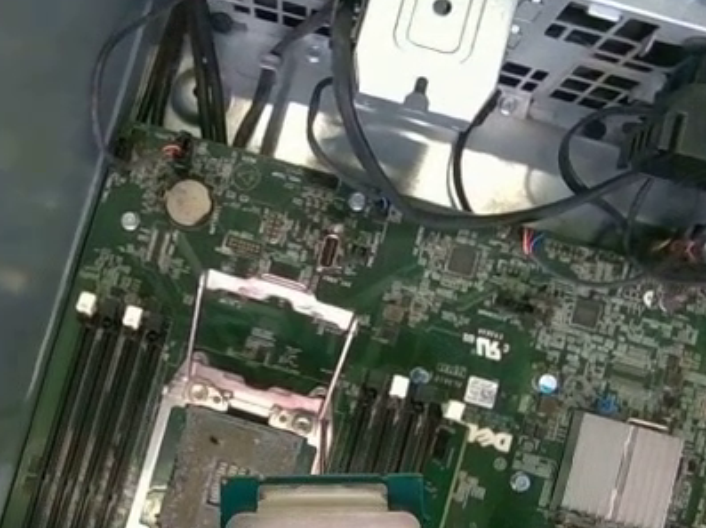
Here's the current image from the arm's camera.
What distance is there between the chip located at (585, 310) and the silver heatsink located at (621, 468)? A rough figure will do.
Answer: 0.07 metres
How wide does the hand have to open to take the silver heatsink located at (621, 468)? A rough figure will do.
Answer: 0.05 metres
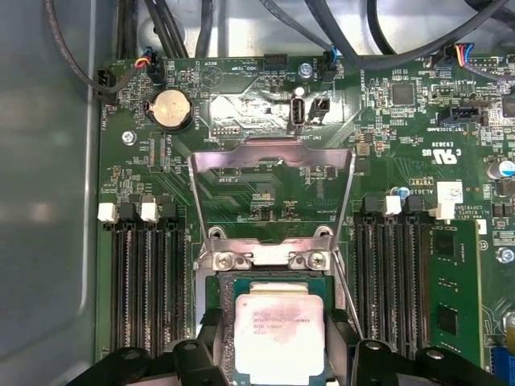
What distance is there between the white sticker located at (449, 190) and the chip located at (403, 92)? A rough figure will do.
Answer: 0.06 metres
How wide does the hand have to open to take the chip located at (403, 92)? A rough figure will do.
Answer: 0.01 metres
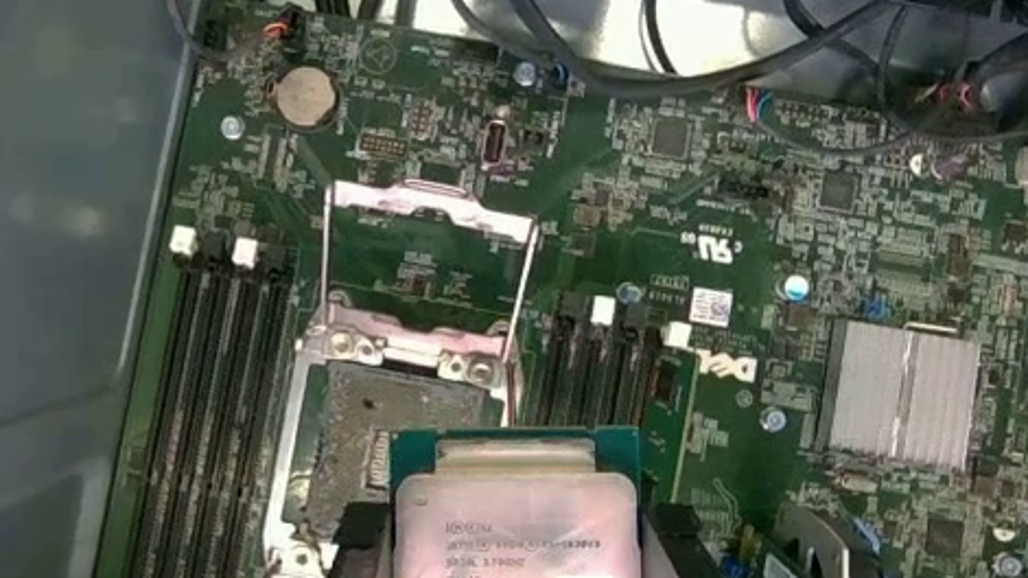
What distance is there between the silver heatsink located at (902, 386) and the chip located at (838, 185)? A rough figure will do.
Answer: 0.07 metres
